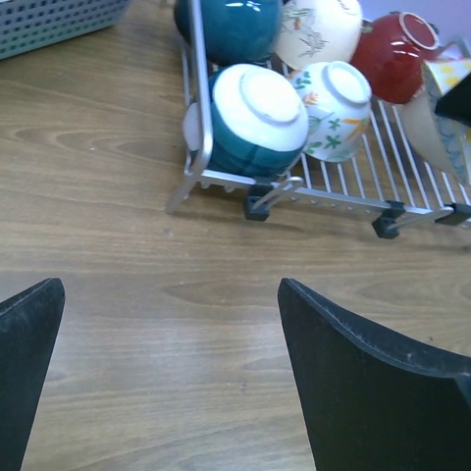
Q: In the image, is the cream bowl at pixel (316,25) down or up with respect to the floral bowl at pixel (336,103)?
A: Up
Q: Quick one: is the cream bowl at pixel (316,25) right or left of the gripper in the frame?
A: Right
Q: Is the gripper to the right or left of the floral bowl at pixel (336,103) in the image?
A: Left
